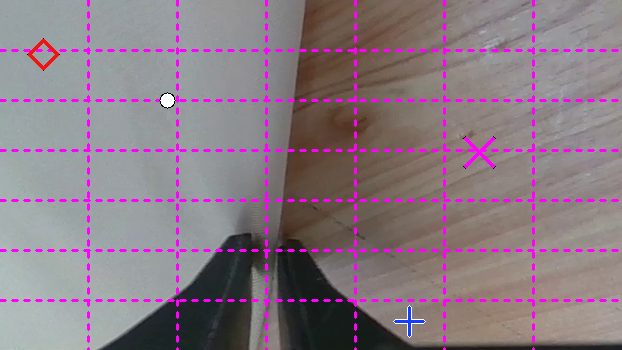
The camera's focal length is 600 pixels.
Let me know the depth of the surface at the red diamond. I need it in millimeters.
approx. 132 mm
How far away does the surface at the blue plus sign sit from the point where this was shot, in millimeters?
approx. 159 mm
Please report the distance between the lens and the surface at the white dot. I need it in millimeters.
approx. 134 mm
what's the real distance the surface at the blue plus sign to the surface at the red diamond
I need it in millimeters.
approx. 113 mm
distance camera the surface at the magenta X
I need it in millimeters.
approx. 133 mm
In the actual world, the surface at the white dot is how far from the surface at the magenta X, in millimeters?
approx. 71 mm
